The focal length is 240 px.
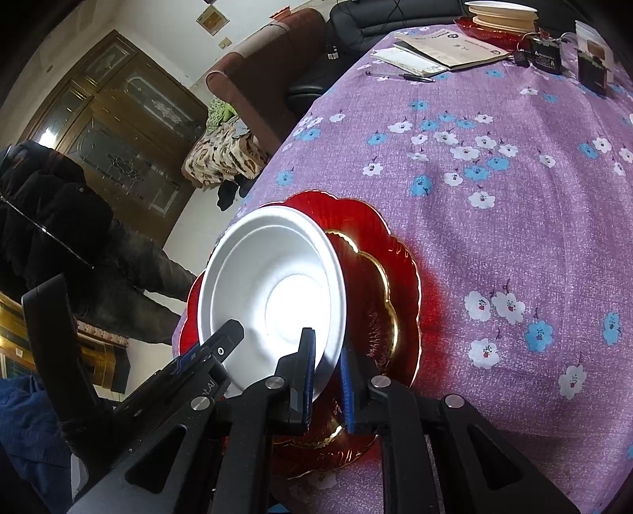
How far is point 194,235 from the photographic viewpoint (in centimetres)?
206.8

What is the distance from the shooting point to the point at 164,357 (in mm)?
1586

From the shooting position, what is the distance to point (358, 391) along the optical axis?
0.238 feet

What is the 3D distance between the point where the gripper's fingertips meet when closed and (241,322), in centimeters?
8.7

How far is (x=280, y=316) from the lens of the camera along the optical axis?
0.19 meters

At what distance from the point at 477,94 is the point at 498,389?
31.0cm

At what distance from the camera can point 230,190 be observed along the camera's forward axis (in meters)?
1.90

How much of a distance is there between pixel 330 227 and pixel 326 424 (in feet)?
0.41

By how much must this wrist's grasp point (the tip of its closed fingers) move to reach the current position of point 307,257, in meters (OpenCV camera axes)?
(-0.011, -0.046, 0.036)

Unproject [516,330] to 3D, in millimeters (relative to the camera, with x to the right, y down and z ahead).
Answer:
(118, 36, 112)

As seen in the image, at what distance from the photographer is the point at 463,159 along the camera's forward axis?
0.572 ft

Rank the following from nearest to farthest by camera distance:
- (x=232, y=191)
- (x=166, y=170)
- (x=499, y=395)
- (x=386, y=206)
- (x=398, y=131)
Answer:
(x=499, y=395), (x=386, y=206), (x=398, y=131), (x=232, y=191), (x=166, y=170)

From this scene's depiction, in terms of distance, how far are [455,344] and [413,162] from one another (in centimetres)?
16.1

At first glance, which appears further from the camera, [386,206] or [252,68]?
[252,68]

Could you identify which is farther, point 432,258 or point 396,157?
point 396,157

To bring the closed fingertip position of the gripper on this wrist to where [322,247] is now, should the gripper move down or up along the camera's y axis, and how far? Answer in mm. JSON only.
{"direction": "up", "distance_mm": 49}

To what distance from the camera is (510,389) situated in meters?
0.10

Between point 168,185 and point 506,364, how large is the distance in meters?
3.22

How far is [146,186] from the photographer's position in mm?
2172

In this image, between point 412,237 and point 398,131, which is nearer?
point 412,237

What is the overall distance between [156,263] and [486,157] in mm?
989

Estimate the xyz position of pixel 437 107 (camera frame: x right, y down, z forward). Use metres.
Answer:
(0.134, -0.193, 0.213)

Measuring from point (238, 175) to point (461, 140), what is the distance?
1911 mm

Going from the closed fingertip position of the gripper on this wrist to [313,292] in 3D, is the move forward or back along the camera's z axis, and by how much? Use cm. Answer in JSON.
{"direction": "forward", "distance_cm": 4.5}

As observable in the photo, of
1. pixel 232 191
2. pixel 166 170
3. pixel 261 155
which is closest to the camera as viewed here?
pixel 261 155

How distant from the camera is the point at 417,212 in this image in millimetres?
177

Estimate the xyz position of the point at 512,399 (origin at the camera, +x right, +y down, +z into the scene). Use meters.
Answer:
(0.113, 0.076, 0.097)
